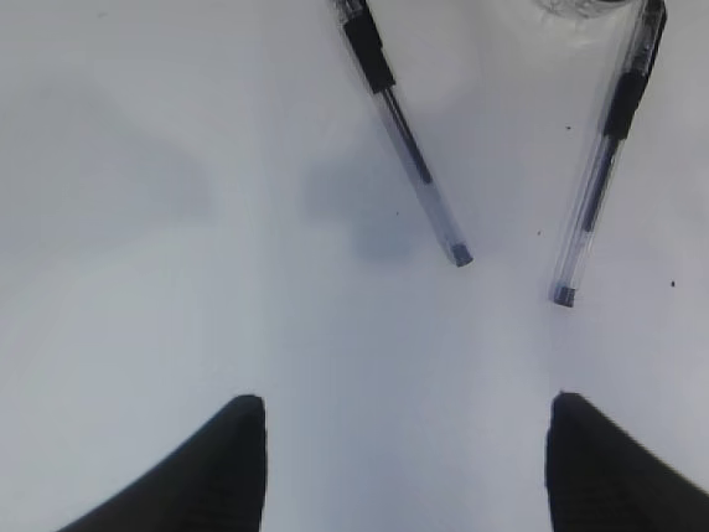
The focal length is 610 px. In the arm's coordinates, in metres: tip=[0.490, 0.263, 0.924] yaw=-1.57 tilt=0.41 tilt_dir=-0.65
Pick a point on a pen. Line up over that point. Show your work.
Pen: pixel (651, 21)
Where the gripper would land: (317, 336)
Offset right in the picture ≈ 0.156 m
Offset up in the picture ≈ 0.146 m
Picture right, in the arm's axes = (cos(yaw), sin(yaw)) = (cos(-1.57), sin(-1.57)) = (0.001, -1.000)
Picture up, in the arm's axes = (-sin(yaw), cos(yaw)) = (1.000, 0.001)
Move = offset right × picture right + offset up × picture up = 0.156 × (0.001, -1.000) + 0.146 × (1.000, 0.001) = (0.146, -0.156) m
Target = tip + move = (0.490, 0.263) + (0.146, -0.156) = (0.636, 0.107) m
Length of the move = √(0.146² + (-0.156)²) = 0.214 m
Lined up before the move (within 0.02 m)? 0.214 ≥ 0.02, so no
